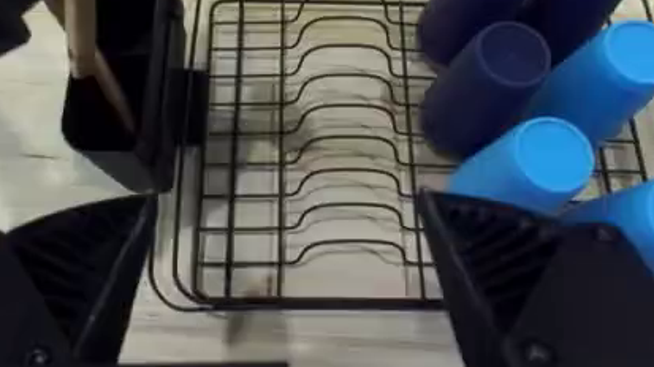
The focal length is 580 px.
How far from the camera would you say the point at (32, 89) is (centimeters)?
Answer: 48.8 cm
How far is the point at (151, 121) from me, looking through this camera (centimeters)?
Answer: 36.5 cm
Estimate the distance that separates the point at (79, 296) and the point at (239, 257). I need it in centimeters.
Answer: 32.7 cm
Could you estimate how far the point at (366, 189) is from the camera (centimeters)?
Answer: 49.0 cm
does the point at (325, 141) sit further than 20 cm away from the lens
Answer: yes
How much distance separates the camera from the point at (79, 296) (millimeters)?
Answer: 133 mm
